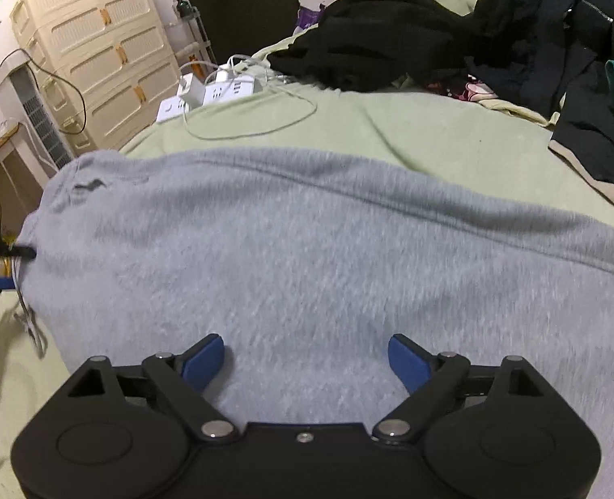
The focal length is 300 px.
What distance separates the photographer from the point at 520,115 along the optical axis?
0.337 m

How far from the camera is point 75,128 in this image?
1049 mm

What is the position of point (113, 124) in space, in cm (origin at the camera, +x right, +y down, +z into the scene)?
(-96.2, -63.9, 119.4)

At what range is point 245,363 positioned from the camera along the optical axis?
152 mm

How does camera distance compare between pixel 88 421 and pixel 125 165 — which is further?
pixel 125 165

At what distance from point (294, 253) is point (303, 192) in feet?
0.178

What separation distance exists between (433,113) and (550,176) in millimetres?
181

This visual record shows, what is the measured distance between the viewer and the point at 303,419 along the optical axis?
12.8cm

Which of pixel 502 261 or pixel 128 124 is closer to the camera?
pixel 502 261

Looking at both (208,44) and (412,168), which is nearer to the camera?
(412,168)

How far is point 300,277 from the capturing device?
0.180m

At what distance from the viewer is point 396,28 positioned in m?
0.368

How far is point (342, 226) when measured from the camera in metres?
0.200

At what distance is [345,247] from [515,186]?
7.27 inches

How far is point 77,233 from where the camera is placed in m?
0.246

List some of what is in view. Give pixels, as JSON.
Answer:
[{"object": "cable", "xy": [283, 129]}]

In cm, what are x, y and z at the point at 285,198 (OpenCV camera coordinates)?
(-1.6, -3.8, 22.3)

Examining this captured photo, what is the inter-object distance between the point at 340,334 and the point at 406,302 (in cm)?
4.0
